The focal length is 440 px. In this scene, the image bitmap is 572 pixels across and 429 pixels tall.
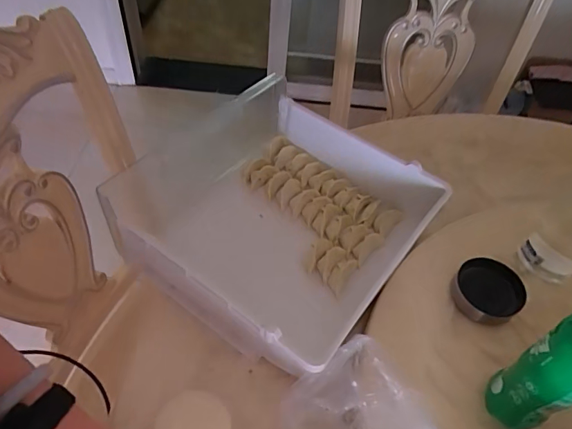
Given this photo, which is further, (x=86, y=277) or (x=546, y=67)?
(x=546, y=67)

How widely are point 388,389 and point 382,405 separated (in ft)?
0.062

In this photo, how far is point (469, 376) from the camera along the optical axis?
0.543 meters

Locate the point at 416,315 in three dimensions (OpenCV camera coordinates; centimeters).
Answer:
(17.0, 13.3, 58.0)

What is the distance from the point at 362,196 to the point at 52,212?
1.631 feet

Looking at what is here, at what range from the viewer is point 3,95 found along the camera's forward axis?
570mm

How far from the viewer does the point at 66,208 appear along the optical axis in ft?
2.285

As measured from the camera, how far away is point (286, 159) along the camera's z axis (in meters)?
0.792

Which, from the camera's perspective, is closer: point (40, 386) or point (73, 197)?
point (40, 386)

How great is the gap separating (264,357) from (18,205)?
41.4 cm

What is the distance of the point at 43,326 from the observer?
708 millimetres

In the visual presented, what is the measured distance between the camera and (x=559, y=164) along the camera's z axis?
2.681 ft

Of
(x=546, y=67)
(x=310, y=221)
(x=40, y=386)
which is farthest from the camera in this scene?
(x=546, y=67)

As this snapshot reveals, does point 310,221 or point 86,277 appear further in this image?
point 86,277

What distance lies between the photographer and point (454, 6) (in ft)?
3.422

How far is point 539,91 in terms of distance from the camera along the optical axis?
184.6 cm

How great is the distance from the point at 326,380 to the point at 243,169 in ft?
1.332

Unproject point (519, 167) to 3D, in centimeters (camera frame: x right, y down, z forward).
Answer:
(42.9, -8.6, 81.9)

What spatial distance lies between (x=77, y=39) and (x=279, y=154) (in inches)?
14.53

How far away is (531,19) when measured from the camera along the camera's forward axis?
3.263 ft

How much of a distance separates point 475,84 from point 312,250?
79.4 centimetres

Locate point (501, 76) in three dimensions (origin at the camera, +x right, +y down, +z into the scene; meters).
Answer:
(0.517, -0.332, 1.071)

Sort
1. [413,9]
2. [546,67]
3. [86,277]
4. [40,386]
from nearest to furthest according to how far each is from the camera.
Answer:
[40,386], [86,277], [413,9], [546,67]
